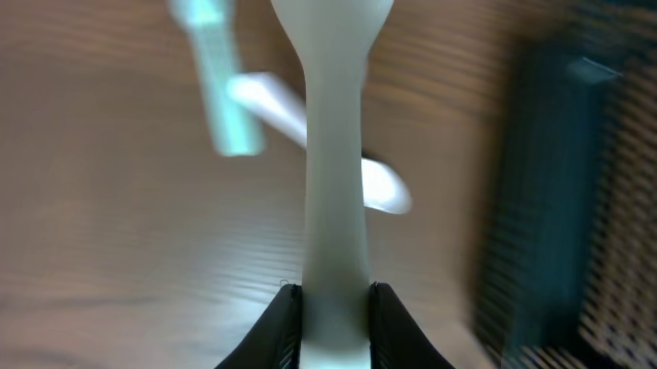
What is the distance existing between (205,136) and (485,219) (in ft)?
0.822

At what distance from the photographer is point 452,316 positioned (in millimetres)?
298

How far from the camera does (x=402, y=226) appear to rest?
289 mm

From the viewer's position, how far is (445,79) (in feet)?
0.943

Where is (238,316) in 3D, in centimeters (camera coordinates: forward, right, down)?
(27.7, -7.6, 11.0)

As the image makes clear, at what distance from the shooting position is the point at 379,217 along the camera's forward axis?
11.28 inches

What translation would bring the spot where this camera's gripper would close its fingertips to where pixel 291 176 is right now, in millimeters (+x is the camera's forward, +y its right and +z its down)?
(181, -32, -41)

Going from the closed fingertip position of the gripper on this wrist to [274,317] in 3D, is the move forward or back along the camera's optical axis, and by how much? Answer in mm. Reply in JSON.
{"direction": "back", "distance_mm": 24}

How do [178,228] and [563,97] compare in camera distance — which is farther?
[563,97]

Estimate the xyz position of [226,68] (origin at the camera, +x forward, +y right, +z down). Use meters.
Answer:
(0.266, -0.083, -0.094)

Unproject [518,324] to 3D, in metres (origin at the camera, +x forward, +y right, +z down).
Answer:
(0.297, 0.169, 0.125)

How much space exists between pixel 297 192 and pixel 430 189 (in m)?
0.116

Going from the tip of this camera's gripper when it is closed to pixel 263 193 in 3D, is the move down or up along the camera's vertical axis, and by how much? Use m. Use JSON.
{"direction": "up", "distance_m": 0.027}

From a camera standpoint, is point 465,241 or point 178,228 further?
point 465,241

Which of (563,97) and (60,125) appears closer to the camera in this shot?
(60,125)

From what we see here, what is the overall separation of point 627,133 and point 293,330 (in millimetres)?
349

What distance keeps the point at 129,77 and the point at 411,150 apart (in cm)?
23.4

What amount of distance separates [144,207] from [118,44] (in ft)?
0.422

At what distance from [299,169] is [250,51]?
103mm

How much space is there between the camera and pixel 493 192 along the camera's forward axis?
297 mm

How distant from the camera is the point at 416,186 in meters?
0.289

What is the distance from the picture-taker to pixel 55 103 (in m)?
0.253

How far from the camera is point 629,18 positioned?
25.7 cm

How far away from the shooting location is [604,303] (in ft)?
0.960

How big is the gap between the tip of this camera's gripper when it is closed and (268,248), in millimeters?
190
